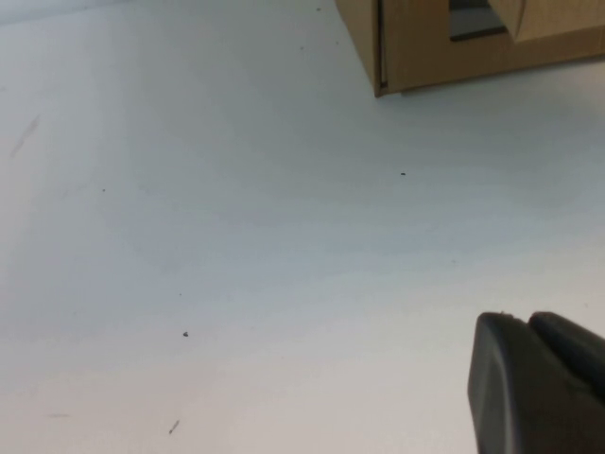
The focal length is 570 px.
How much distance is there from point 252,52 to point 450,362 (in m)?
0.355

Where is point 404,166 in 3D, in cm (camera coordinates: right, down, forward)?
(6.9, -4.3, 36.7)

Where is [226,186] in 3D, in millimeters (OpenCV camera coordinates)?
(-46, -32, 376)

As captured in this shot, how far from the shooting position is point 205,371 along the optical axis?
0.923 feet

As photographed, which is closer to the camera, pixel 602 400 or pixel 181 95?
pixel 602 400

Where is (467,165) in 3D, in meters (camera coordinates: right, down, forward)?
(0.107, -0.043, 0.359)

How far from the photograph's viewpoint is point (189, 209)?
0.364m

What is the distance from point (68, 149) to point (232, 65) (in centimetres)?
16.0

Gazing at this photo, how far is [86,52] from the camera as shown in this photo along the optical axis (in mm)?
569

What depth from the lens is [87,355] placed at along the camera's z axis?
29.6 cm

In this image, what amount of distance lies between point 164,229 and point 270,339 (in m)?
0.109

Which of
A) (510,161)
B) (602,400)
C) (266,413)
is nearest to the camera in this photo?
(602,400)

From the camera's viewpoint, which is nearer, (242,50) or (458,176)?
(458,176)

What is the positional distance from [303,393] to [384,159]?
17.4 cm

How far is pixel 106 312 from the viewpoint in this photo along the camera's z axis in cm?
31.4

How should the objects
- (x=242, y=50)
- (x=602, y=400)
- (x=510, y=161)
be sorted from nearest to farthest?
1. (x=602, y=400)
2. (x=510, y=161)
3. (x=242, y=50)

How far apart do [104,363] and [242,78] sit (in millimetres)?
281

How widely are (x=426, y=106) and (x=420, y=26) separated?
0.193ft

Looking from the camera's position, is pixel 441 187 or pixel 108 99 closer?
pixel 441 187

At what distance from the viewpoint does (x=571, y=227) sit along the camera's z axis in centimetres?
31.7

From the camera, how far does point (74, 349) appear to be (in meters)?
0.299

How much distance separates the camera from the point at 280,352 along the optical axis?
28.3cm

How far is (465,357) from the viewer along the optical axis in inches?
10.72
